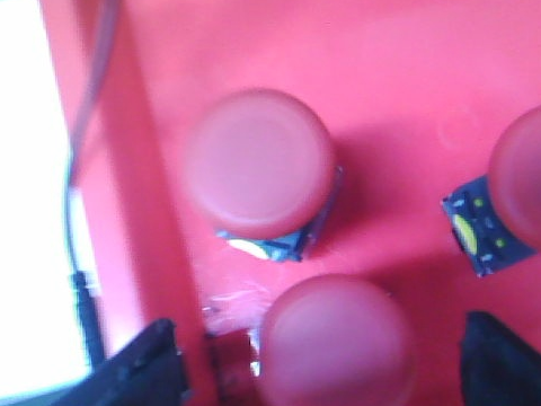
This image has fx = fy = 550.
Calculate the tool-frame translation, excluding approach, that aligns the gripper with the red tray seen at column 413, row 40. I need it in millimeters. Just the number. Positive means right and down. (34, -55)
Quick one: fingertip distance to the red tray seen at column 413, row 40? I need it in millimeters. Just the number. 147
